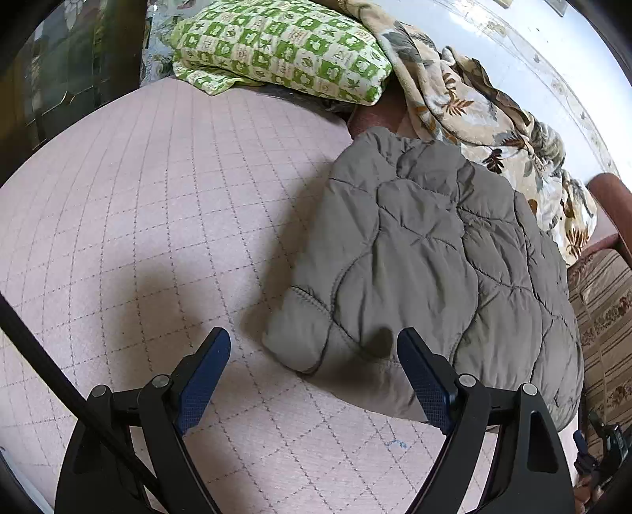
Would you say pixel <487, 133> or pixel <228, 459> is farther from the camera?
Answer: Pixel <487, 133>, I'd say.
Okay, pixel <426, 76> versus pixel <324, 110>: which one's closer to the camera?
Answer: Pixel <426, 76> is closest.
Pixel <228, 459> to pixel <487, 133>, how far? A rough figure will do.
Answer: My estimate is 674 millimeters.
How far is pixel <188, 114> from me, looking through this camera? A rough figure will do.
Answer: 325 millimeters or so.
